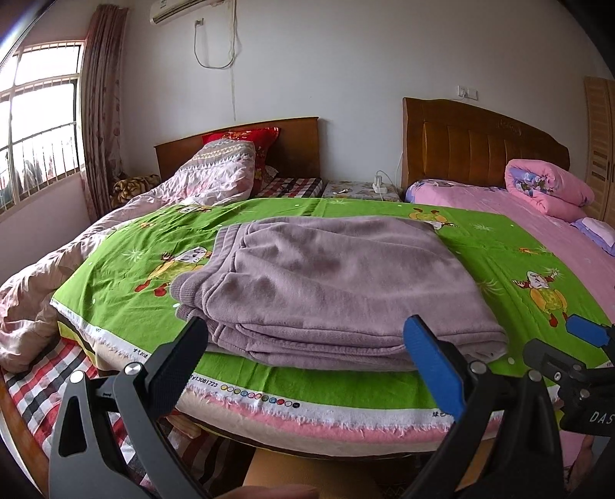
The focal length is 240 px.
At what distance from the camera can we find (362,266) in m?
0.230

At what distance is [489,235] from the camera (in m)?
0.400

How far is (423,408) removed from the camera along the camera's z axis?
13.4 cm

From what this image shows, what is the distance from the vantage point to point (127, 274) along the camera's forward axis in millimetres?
322

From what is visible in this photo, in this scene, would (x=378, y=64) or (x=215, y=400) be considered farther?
(x=378, y=64)

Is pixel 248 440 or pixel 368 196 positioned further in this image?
pixel 368 196

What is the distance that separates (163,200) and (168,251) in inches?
43.92

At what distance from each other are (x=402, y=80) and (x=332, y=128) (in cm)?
65.6

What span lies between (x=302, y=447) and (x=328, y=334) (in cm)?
9.0

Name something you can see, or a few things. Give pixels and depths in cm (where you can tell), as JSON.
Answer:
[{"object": "rolled pink quilt", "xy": [546, 188]}, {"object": "window", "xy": [39, 127]}, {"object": "power strip", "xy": [378, 188], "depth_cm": 140.3}, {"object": "rumpled pink quilt", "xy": [200, 180], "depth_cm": 126.0}, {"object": "green cartoon-print cloth", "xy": [127, 268], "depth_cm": 33.9}, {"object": "mauve pants", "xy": [330, 291], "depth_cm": 19.2}]

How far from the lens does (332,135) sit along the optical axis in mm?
1532

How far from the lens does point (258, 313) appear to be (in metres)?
0.174

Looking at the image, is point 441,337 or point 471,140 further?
point 471,140

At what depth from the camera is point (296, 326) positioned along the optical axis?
0.541ft

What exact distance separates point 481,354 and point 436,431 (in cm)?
8.0

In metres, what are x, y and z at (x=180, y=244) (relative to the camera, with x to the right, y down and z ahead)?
(-0.234, -0.018, 0.404)

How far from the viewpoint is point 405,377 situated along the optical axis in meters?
0.163

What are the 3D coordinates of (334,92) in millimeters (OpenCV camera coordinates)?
(200, -1126, 1376)
